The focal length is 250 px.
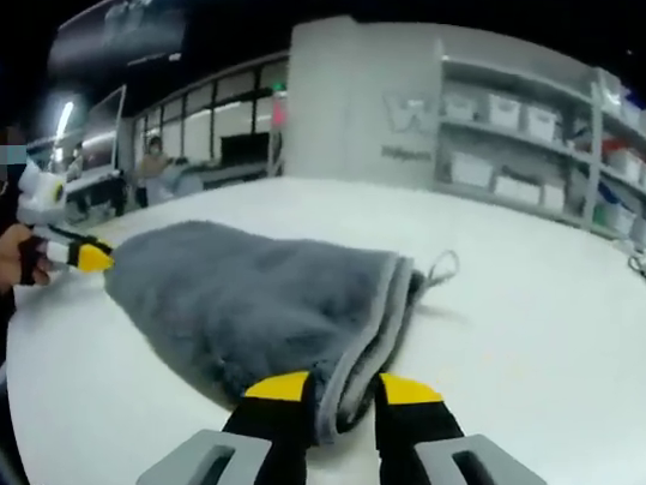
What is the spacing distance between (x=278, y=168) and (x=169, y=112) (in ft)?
12.388

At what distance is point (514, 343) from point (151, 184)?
3.165 meters

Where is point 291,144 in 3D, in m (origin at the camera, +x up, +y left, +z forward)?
(1.260, 0.408, 3.091)

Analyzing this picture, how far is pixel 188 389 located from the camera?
0.127 meters

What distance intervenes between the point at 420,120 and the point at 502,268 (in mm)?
2737

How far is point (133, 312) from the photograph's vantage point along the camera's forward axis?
0.171m

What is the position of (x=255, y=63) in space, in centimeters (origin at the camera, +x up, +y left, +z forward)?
(291.8, 111.8, 326.7)

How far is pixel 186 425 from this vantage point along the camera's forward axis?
0.101 meters

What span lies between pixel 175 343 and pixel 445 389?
0.181 m

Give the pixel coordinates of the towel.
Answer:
(249, 291)

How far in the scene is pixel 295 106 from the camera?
114.45 inches

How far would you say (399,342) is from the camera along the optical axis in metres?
0.177

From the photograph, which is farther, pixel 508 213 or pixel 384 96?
pixel 384 96

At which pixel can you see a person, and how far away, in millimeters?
[154, 159], 2591 millimeters

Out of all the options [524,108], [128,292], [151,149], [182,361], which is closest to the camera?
[182,361]

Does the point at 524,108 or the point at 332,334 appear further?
the point at 524,108

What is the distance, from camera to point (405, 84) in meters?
2.403

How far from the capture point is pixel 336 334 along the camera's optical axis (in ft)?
0.453

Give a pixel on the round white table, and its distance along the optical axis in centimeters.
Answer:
[537,309], 20.2 centimeters

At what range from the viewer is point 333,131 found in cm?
287.3
